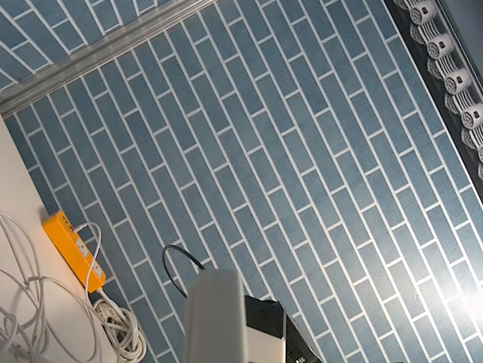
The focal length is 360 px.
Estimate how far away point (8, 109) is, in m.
0.737
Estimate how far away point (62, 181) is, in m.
0.764
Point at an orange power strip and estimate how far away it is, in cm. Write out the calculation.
Pixel: (78, 255)
Endpoints: (50, 216), (100, 288)
Apparent size = sqrt((100 - 50)**2 + (288 - 216)**2) = 88 px
Actual size ~ 16.0 cm
Depth = focal length * actual size / apparent size = 360 * 16.0 / 88 = 65.5 cm
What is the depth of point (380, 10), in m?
0.763
